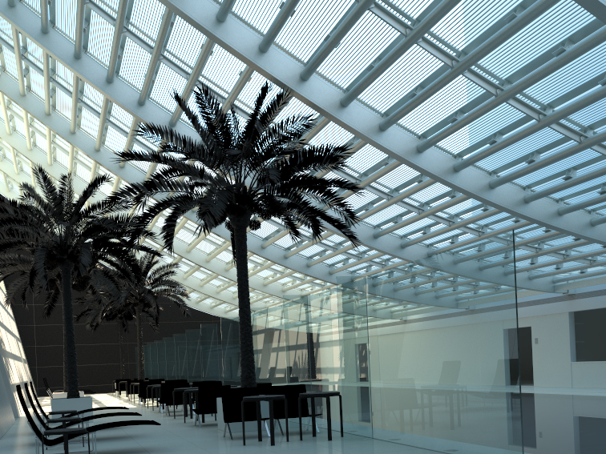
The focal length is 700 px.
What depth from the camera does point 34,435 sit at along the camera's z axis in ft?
47.0

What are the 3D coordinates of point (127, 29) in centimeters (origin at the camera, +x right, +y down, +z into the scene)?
(-397, -439, 1718)

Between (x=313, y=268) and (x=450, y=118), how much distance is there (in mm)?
13401

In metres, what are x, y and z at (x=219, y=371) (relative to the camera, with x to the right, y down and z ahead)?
(-2.64, 4.50, 21.58)

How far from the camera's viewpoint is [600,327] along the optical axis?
26.1 meters

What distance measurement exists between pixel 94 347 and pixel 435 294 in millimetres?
36083

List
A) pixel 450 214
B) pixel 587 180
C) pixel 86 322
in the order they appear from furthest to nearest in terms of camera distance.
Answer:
pixel 86 322 > pixel 450 214 > pixel 587 180

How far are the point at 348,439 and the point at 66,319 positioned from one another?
1034 centimetres

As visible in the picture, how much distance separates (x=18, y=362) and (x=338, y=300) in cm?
2388

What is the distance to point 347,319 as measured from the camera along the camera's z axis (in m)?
11.2

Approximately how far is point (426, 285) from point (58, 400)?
1167 centimetres

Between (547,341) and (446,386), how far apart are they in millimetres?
17449

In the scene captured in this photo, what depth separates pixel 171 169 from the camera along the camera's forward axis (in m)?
14.9

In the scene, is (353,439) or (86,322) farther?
(86,322)

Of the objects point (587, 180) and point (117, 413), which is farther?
point (587, 180)

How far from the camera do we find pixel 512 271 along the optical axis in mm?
7741

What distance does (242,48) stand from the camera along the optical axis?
14595 millimetres

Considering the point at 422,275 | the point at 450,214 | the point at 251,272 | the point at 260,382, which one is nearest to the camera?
the point at 422,275

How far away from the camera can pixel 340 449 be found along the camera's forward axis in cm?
971

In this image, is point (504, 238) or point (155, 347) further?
point (155, 347)

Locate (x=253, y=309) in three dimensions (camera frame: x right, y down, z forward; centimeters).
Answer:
(-117, 194, 1655)

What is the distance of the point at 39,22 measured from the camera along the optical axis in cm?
1955

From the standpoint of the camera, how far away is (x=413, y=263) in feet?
32.5
